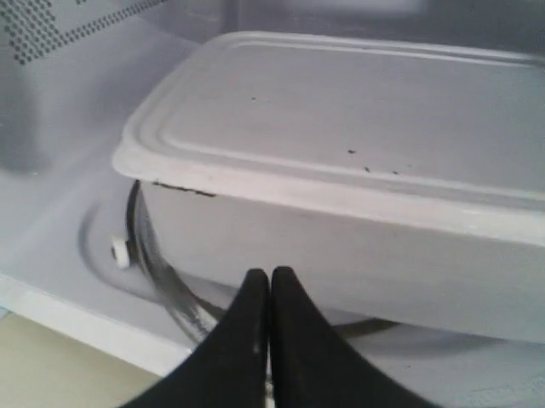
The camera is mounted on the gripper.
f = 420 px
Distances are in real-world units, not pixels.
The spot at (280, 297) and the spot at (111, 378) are 14cm apart.
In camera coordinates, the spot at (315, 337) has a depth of 8cm.
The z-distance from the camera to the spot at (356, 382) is 7cm.
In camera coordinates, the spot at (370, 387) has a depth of 6cm.
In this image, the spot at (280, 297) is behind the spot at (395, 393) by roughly 3cm.
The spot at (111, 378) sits 19cm from the camera.
